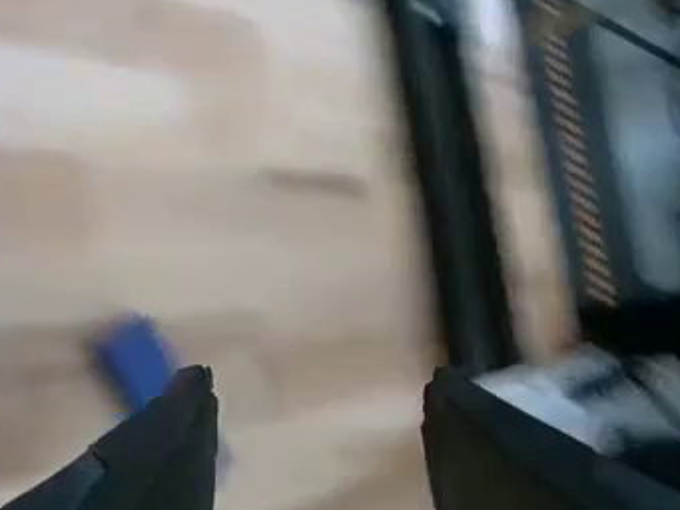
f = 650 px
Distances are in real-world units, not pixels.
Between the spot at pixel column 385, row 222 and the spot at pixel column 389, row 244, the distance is 0.014 m.
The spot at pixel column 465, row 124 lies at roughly 0.479 m from the camera.
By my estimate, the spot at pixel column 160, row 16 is 0.317 m from the camera.
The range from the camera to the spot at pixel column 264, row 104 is 0.357 m.
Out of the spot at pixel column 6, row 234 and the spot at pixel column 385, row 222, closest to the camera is the spot at pixel column 6, row 234.
